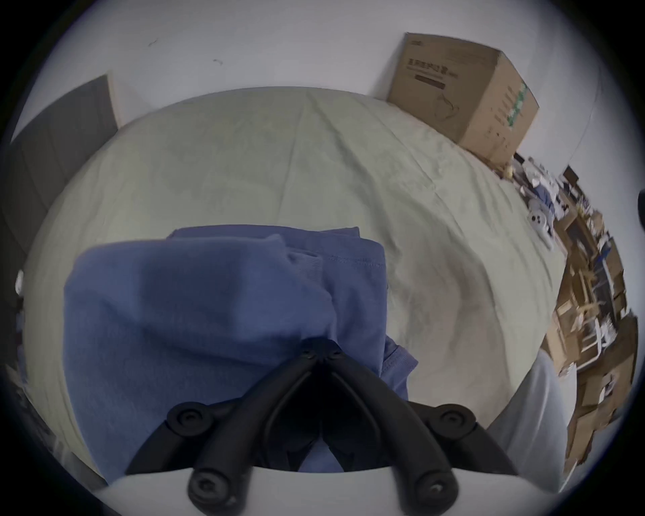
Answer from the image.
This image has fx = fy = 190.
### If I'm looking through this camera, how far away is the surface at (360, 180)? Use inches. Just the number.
8.3

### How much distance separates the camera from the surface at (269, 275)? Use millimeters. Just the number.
110

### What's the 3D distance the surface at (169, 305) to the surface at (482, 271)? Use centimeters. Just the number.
28.4

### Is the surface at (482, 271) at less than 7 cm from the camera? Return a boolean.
False

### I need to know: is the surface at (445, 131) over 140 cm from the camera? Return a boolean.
False

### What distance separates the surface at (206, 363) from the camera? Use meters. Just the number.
0.092

